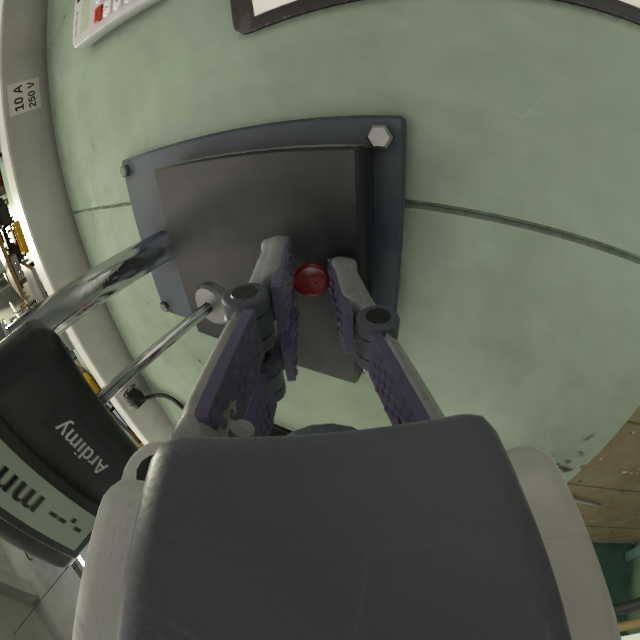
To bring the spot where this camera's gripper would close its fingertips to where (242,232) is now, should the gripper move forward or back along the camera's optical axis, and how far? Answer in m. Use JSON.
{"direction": "forward", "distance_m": 0.031}

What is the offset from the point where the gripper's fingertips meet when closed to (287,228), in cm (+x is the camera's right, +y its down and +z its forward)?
(-1.4, -3.5, 1.6)

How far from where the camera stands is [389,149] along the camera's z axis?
12.5 cm

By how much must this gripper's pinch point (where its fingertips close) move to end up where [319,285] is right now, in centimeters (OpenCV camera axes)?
(0.3, -0.6, 1.4)

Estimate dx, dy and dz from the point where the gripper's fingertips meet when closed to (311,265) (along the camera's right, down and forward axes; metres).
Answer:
(-0.001, -0.014, 0.007)

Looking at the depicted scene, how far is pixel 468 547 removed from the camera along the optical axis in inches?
0.55

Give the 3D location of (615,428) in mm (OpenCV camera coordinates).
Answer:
(224, 82, 139)

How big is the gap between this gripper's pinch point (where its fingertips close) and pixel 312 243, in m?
0.031

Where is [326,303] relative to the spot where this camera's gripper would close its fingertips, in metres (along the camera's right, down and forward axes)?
(0.007, 0.002, 0.032)

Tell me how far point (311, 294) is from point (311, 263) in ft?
0.054

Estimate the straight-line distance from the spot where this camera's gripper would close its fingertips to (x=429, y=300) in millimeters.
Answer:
75

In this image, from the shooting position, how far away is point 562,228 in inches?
4.28

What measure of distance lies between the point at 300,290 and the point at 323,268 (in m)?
0.016

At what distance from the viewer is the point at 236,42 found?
0.396ft

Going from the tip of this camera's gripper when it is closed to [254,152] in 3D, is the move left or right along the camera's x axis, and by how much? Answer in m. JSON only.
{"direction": "left", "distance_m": 0.029}

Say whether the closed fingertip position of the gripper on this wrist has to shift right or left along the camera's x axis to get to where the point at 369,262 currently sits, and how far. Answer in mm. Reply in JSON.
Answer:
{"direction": "right", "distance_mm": 29}

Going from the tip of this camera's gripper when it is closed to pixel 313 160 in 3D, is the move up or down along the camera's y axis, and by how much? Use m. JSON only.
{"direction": "up", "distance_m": 0.060}

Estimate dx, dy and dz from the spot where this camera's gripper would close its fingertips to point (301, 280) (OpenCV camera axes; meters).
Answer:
(-0.006, -0.008, 0.012)

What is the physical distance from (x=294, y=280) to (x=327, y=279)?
0.016 metres

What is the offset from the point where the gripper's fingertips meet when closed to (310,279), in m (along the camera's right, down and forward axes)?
(-0.002, -0.008, 0.012)
